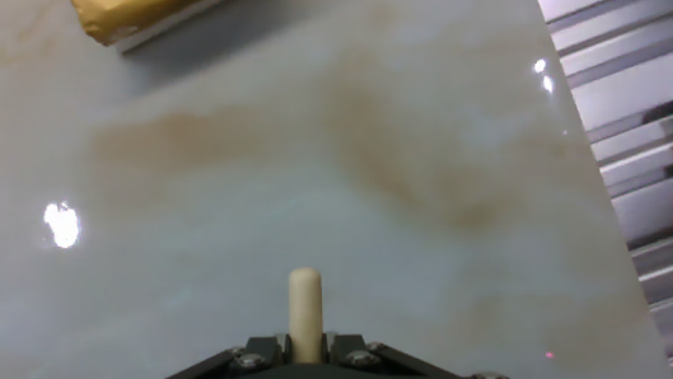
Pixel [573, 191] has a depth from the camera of 15.4in.
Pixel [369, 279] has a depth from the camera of 15.7in.
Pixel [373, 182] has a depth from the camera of 15.6in.
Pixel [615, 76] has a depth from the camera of 15.3in.
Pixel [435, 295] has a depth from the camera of 15.6in.
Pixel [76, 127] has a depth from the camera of 15.9in.
